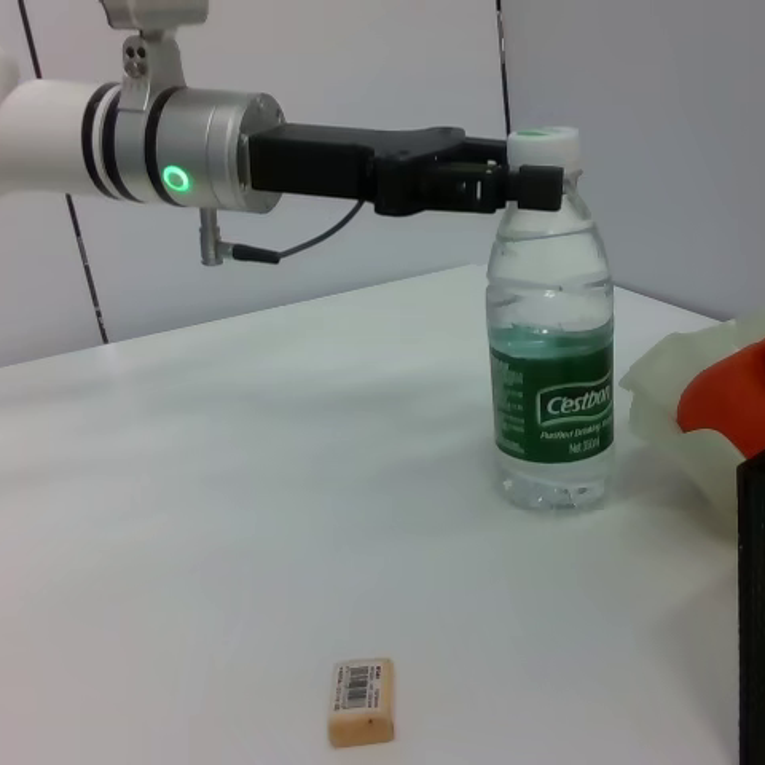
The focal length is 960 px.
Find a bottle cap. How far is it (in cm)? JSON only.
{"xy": [555, 147], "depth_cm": 41.0}
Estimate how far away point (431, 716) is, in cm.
35.1
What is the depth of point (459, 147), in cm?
43.9
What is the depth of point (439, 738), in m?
0.340
